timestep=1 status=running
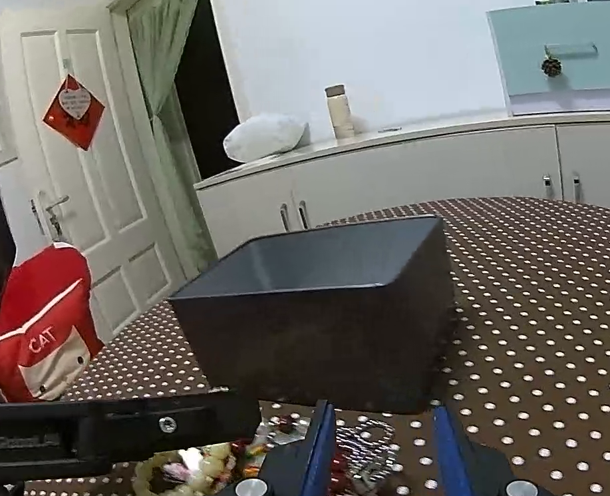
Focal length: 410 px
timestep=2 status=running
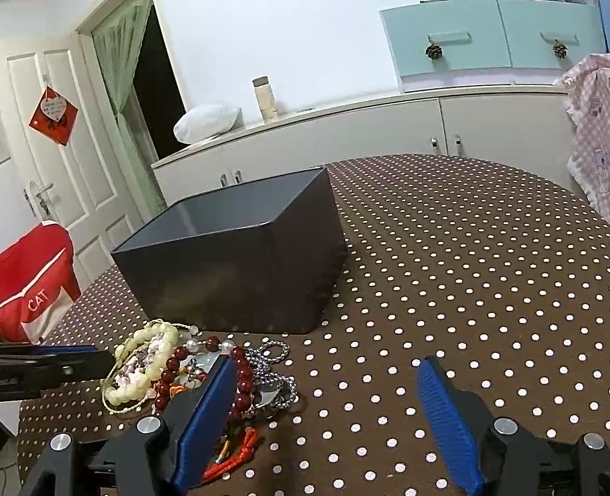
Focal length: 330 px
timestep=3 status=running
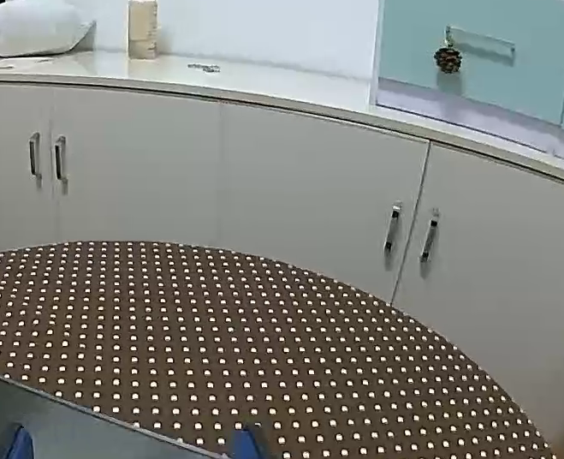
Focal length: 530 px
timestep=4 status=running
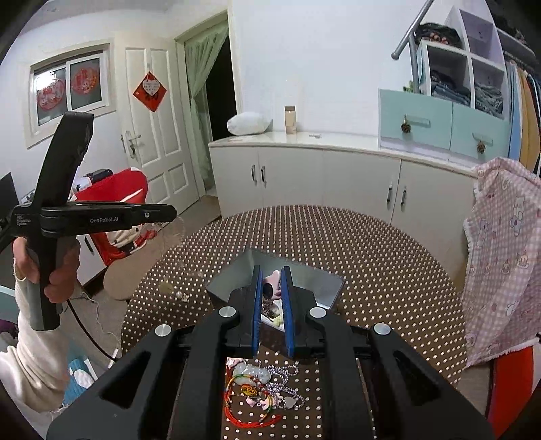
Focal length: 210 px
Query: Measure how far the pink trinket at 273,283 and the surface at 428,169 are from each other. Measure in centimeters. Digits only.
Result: 93.0
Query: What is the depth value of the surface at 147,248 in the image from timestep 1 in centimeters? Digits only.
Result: 219.9
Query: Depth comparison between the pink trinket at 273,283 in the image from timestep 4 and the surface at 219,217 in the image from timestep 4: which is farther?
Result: surface at 219,217 in the image from timestep 4
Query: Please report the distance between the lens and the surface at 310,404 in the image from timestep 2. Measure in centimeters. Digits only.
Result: 13.7
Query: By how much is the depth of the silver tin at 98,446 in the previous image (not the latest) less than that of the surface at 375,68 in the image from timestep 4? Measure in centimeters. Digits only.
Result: 71.6
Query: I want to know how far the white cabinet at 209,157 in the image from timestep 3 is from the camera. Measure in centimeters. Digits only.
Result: 98.4
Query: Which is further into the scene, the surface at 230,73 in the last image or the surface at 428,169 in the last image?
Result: surface at 230,73 in the last image
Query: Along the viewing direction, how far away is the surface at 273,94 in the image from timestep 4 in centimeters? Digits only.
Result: 137.0
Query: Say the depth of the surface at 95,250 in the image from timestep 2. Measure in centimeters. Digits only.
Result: 174.9
